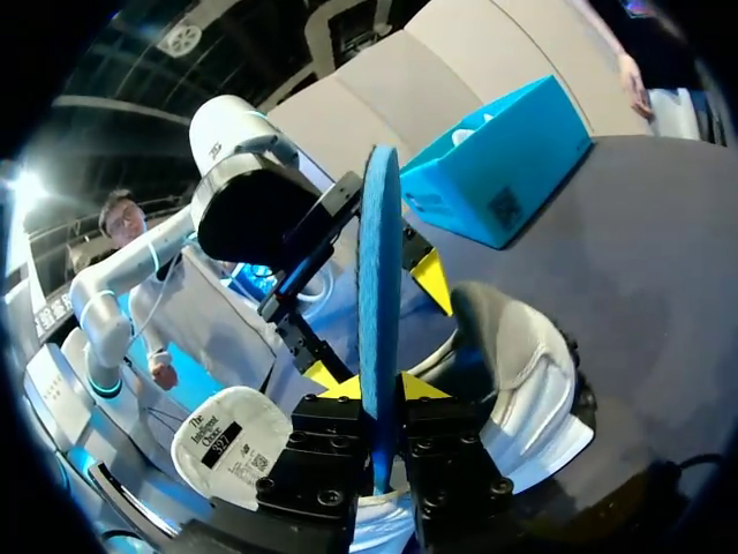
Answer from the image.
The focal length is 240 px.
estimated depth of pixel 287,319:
17.1 cm
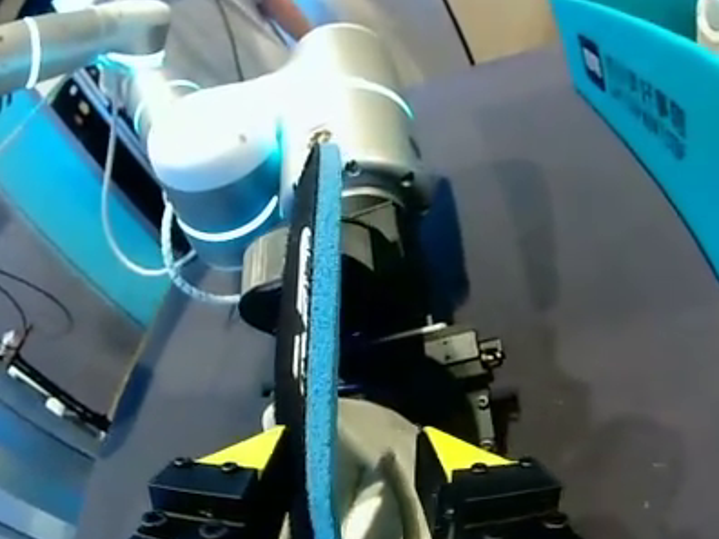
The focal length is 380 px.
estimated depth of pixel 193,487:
7.1 cm
